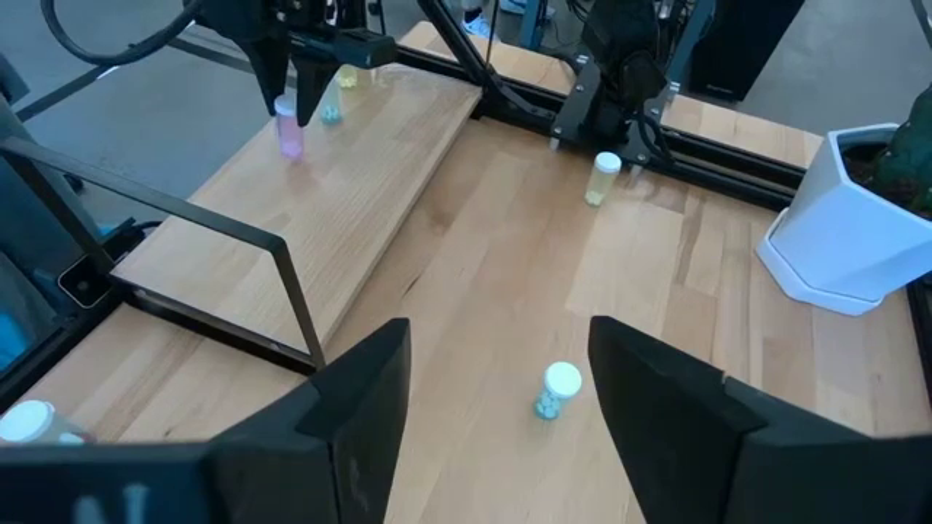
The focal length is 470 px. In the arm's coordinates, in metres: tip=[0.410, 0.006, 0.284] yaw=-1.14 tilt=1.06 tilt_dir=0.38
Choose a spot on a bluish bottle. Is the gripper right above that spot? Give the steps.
Bluish bottle: pixel (558, 389)
Spot straight below the gripper: below the picture
Gap right in the picture: about 0.077 m
Gap up in the picture: about 0.093 m
Picture right, in the arm's axes = (cos(yaw), sin(yaw)) = (cos(-1.14), sin(-1.14)) = (0.418, -0.909)
Picture up, in the arm's axes = (-sin(yaw), cos(yaw)) = (0.909, 0.418)
Move = gap right * picture right + gap up * picture up = 0.077 * (0.418, -0.909) + 0.093 * (0.909, 0.418) = (0.117, -0.031) m
Target = tip + move = (0.410, 0.006) + (0.117, -0.031) = (0.527, -0.025) m
Distance to move = sqrt(0.117^2 + (-0.031)^2) = 0.121 m
Lined up (within 0.02 m)? 0.121 >= 0.02, so no
